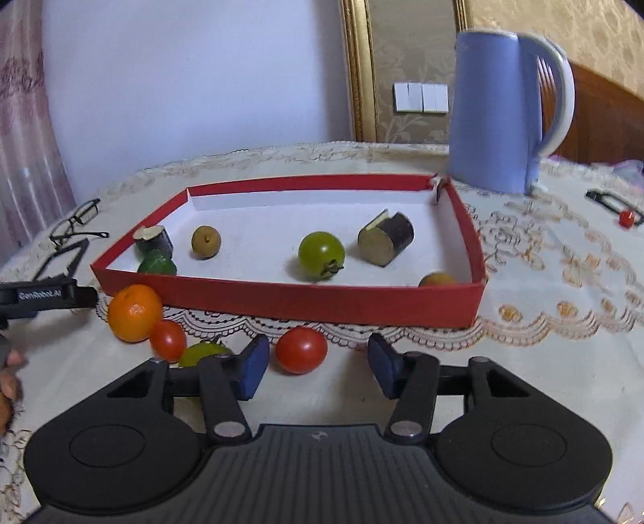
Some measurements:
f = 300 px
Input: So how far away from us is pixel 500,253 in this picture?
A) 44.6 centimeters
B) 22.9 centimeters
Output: B
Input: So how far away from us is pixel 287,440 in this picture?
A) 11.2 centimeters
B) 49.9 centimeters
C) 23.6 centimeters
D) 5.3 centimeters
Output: D
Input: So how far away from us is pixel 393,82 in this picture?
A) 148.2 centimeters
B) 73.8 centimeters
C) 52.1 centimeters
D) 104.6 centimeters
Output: B
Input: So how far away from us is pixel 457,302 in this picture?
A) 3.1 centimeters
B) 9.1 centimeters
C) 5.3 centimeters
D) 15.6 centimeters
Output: D
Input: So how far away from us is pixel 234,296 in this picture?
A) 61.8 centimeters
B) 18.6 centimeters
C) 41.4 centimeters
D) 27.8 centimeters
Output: B
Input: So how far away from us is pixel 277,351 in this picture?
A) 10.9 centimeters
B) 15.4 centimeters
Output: B
